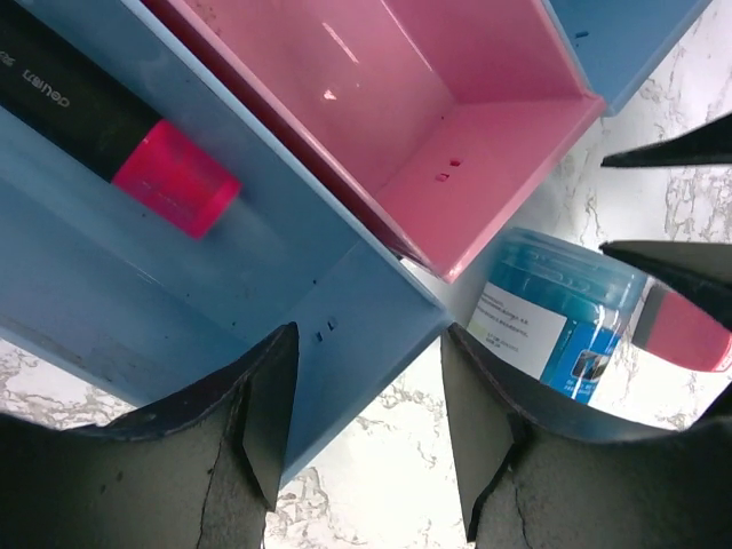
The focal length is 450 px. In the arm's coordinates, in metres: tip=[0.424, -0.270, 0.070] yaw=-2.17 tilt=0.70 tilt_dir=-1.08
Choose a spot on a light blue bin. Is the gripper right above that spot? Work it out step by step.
Light blue bin: at (141, 308)
Spot straight below the gripper: (367, 332)
Error right in the image ≈ -0.071 m
Error up in the image ≈ 0.008 m
Image right, in the arm's axes = (cos(yaw), sin(yaw)) = (cos(-2.17), sin(-2.17)) = (-0.564, -0.826)
Image up, in the arm's axes = (-sin(yaw), cos(yaw)) = (0.826, -0.564)
Move = error right × image right + error up × image up = -0.071 × (-0.564, -0.826) + 0.008 × (0.826, -0.564) = (0.047, 0.054) m
New position = tip + move = (0.424, -0.270) + (0.047, 0.054) = (0.471, -0.216) m
Distance to move = √(0.047² + 0.054²) = 0.072 m
Lined up (within 0.02 m)? 0.072 ≥ 0.02, so no
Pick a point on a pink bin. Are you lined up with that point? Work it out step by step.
Pink bin: at (430, 111)
Spot straight below the gripper: (367, 332)
Error right in the image ≈ 0.047 m
Error up in the image ≈ 0.075 m
Image right, in the arm's axes = (cos(yaw), sin(yaw)) = (cos(-2.17), sin(-2.17)) = (-0.564, -0.826)
Image up, in the arm's axes = (-sin(yaw), cos(yaw)) = (0.826, -0.564)
Move = error right × image right + error up × image up = 0.047 × (-0.564, -0.826) + 0.075 × (0.826, -0.564) = (0.035, -0.081) m
New position = tip + move = (0.424, -0.270) + (0.035, -0.081) = (0.459, -0.351) m
Distance to move = √(0.035² + (-0.081)²) = 0.088 m
Lined up (within 0.02 m)? 0.088 ≥ 0.02, so no
